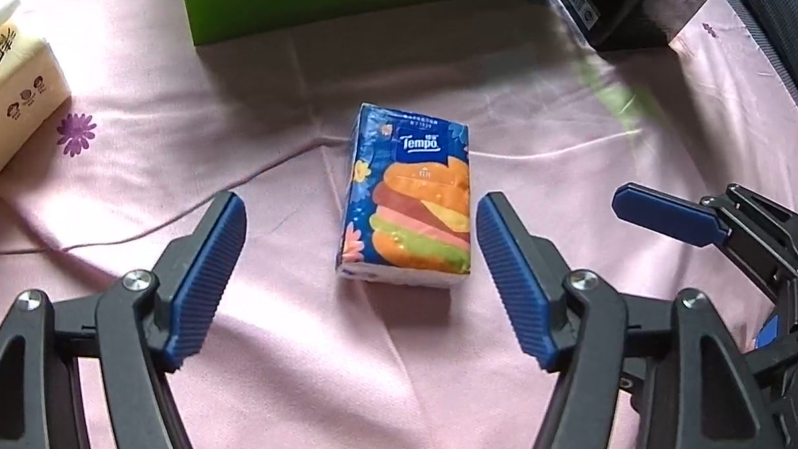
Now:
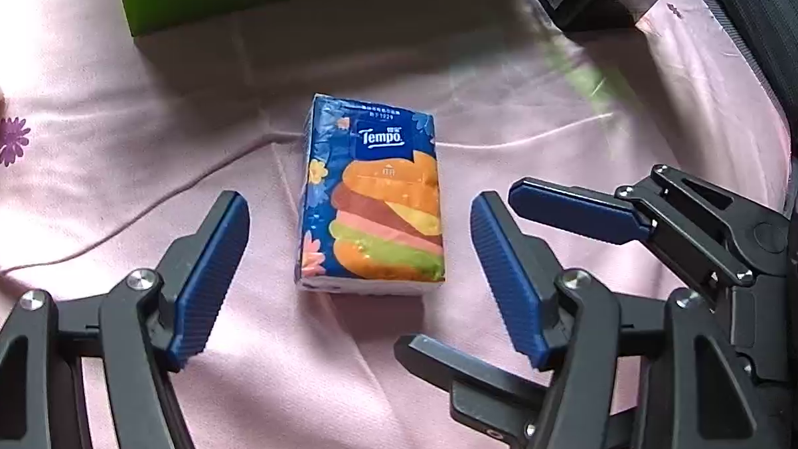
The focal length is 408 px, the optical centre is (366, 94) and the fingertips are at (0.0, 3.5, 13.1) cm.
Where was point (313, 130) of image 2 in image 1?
[359, 135]
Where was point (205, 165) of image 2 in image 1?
[261, 163]
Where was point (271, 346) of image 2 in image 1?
[309, 325]
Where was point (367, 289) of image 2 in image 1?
[400, 278]
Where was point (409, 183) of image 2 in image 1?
[443, 185]
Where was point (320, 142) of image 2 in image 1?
[365, 145]
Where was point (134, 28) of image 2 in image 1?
[197, 38]
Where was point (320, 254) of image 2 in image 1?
[360, 242]
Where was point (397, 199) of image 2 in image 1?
[431, 198]
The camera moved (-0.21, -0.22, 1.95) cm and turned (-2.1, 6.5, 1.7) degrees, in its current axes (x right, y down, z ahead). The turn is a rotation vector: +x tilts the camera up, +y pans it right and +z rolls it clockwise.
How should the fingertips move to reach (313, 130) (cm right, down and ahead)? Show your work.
In image 1: (359, 135)
Lens distortion: small
Corrected for the turn = (359, 135) rotated by (2.1, -6.5, -1.7) degrees = (314, 121)
Disparity in y = 121 − 130 = -9 px, too small to triangulate
Depth ≈ 15.1 cm
Right of the camera = (x − centre x) × depth ÷ focal length = (313 − 366) × 15.1 ÷ 408 = -2.0 cm
Down from the camera = (y − centre y) × depth ÷ focal length = (130 − 94) × 15.1 ÷ 408 = 1.3 cm
Offset = (right, down, depth) − fingertips = (-2.0, 1.3, 15.1) − (0.0, 3.5, 13.1) = (-2.0, -2.2, 2.0) cm
Between the fingers? no
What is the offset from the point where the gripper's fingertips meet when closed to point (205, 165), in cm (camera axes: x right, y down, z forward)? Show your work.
In image 1: (261, 163)
Lens distortion: too large to triangulate
Depth ≈ 15.6 cm
Right of the camera ≈ -6.6 cm
Down from the camera ≈ 2.9 cm
Offset = (right, down, depth) − fingertips = (-6.6, 2.9, 15.6) − (0.0, 3.5, 13.1) = (-6.6, -0.6, 2.5) cm
Between the fingers? no
